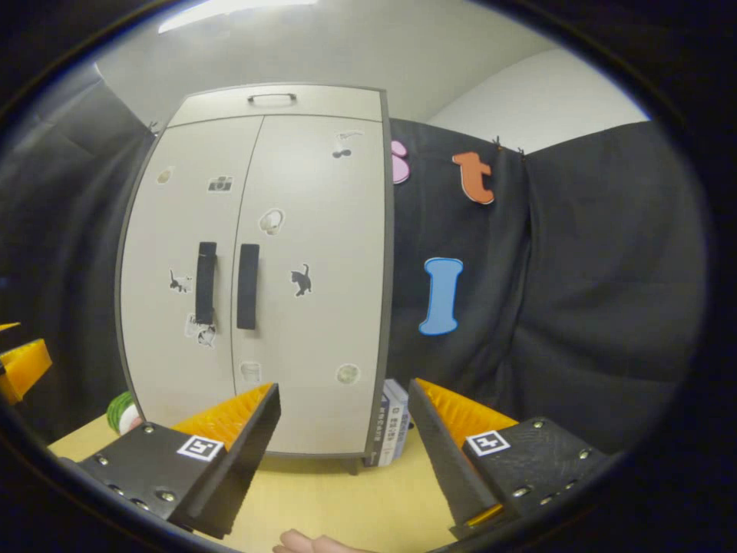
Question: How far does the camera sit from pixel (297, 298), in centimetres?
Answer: 38.9

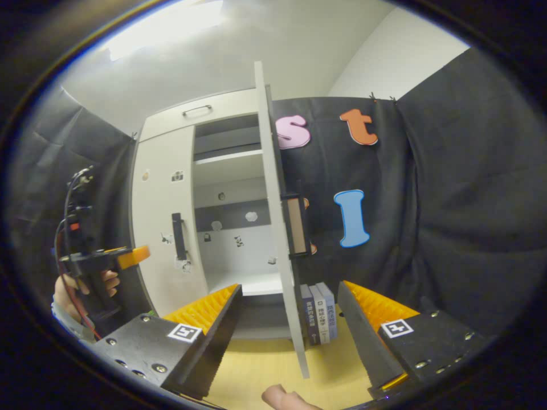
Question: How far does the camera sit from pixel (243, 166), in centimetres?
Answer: 61.9

